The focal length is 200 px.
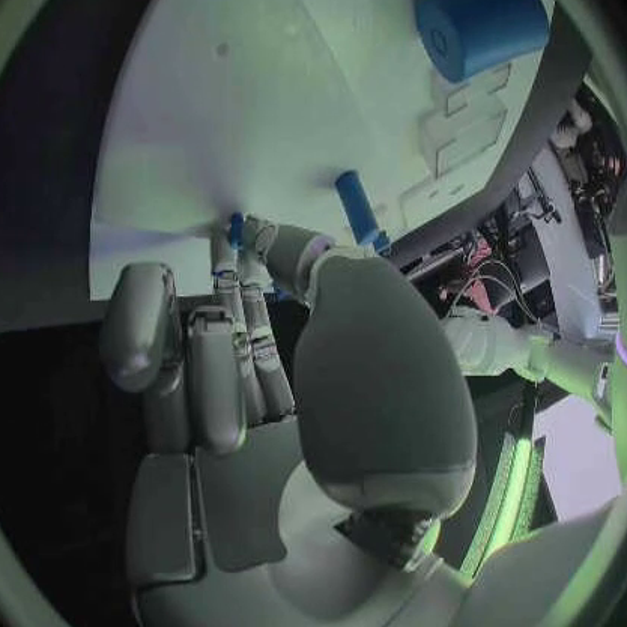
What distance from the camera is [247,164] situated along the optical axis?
0.086 metres

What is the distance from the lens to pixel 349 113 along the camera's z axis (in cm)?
8.4

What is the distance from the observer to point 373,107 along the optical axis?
0.277 ft

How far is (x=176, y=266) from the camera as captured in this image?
13.8 cm

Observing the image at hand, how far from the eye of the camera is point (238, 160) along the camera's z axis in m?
0.081

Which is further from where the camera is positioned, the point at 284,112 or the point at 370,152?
the point at 370,152

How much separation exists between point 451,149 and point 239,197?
153mm

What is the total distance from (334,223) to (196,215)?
0.422 ft

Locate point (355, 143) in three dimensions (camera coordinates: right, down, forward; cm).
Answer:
(2.7, -8.3, 10.5)

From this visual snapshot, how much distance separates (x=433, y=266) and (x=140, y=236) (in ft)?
5.504

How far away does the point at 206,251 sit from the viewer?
13.9cm

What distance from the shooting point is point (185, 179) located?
74 mm

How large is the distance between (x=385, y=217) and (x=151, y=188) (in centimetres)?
22.7

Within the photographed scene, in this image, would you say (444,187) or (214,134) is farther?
(444,187)

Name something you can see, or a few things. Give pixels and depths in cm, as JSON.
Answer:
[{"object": "small blue peg", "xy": [236, 229], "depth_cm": 10.9}]

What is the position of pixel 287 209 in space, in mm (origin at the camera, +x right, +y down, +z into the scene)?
(-18, -60, 136)

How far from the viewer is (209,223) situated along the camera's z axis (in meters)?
0.110

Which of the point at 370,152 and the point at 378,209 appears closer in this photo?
the point at 370,152
